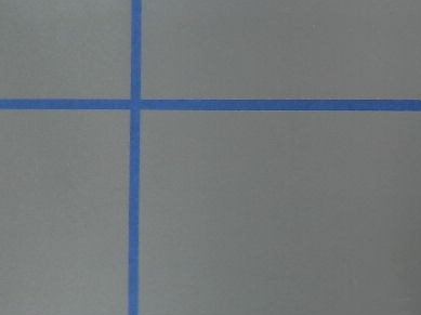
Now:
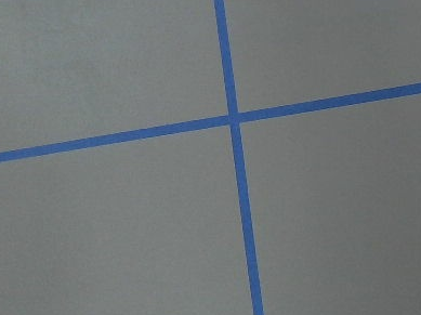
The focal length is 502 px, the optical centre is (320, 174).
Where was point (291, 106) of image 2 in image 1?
[196, 102]
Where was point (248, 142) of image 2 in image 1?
[146, 132]
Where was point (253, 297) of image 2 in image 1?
[130, 291]
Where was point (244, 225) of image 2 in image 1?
[130, 217]
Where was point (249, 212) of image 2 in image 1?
[137, 205]
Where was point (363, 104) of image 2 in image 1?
[270, 112]
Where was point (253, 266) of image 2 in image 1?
[134, 261]
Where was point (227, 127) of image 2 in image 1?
[127, 111]
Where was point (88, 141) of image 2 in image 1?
out of view
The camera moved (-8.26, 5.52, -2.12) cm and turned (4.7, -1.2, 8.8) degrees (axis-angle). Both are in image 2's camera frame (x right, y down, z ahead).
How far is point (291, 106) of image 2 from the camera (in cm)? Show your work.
In image 1: (196, 102)
Lens distortion: small
Without the rotation = (196, 102) rotated by (-4.7, 1.2, -8.8) degrees = (202, 162)
Disparity in x = 202 - 291 = -89 px
Pixels from centre = 202 - 320 = -118 px
Depth = (focal length × move right - pixels from centre × move ahead) / disparity = (502 × (-8.26) - (-118) × (-2.12)) / (-89) = (-4146.52 - 250.16) / (-89) = -4396.68 / (-89) = 49.4 cm
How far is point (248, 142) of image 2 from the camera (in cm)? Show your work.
In image 1: (146, 132)
Lens distortion: small
Without the rotation = (146, 132) rotated by (-4.7, 1.2, -8.8) degrees = (157, 199)
Disparity in x = 157 - 248 = -91 px
Pixels from centre = 157 - 320 = -163 px
Depth = (focal length × move right - pixels from centre × move ahead) / disparity = (502 × (-8.26) - (-163) × (-2.12)) / (-91) = (-4146.52 - 345.56) / (-91) = -4492.08 / (-91) = 49.4 cm
